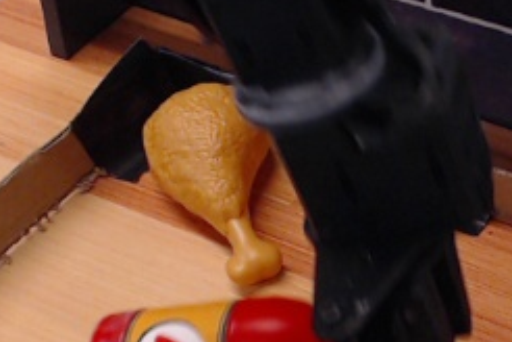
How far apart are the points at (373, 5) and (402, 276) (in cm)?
7.5
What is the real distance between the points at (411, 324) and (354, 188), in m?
0.042
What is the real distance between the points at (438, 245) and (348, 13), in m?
0.087
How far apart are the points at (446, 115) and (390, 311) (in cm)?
6.0
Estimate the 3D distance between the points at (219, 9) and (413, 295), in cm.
9.0
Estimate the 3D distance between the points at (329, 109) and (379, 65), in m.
0.018
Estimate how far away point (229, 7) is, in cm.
29.4
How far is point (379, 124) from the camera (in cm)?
31.0
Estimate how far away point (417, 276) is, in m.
0.341
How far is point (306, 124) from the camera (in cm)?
30.5
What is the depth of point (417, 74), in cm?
30.4
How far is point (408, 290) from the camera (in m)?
0.337
